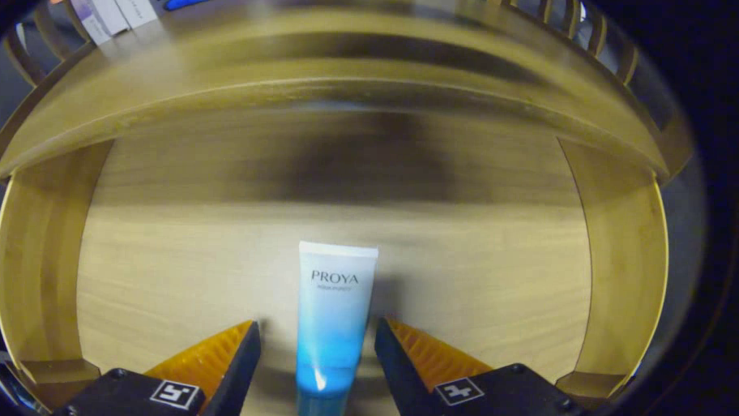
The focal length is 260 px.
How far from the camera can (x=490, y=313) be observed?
0.521 feet

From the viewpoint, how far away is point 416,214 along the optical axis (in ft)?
0.587

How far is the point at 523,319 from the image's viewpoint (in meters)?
0.160

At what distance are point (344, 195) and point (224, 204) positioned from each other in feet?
0.280

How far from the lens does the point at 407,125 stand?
0.688 feet

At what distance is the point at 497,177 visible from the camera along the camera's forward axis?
20.1 centimetres

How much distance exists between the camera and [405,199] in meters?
0.182

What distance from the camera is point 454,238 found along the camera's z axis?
17.6cm

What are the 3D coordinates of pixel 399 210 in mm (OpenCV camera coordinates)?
(20, 2, 178)

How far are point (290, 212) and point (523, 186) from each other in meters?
0.197

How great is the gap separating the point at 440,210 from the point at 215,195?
16.3cm

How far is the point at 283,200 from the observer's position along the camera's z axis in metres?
0.170

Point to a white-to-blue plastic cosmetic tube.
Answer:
[333,324]

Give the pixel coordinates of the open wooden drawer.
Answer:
(158, 268)

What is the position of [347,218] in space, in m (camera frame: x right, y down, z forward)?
(-0.015, 0.008, 0.172)
